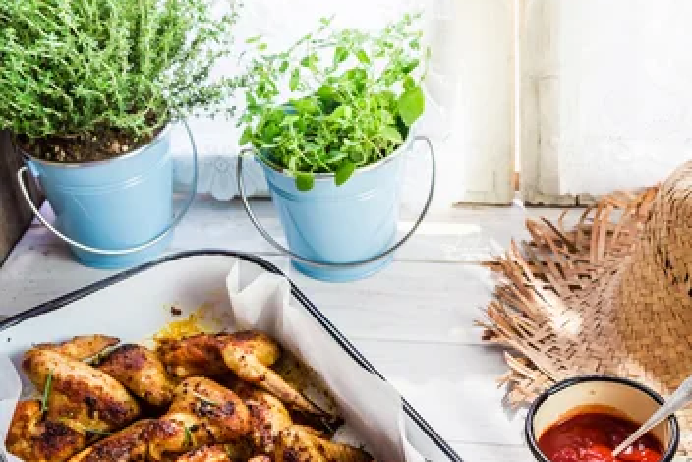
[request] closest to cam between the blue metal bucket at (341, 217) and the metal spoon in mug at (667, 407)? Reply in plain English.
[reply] The closer one is the metal spoon in mug.
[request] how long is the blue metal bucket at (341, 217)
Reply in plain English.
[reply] That's around 0.12 meters.
